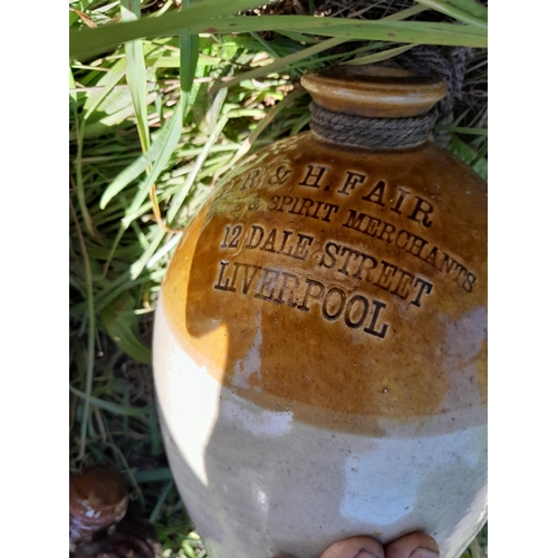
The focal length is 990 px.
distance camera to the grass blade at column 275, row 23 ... 0.411 meters
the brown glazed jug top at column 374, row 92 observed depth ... 0.454 meters
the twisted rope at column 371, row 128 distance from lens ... 0.466 meters
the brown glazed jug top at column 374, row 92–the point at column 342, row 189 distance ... 0.047 meters
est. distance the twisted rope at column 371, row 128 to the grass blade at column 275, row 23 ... 0.079 meters
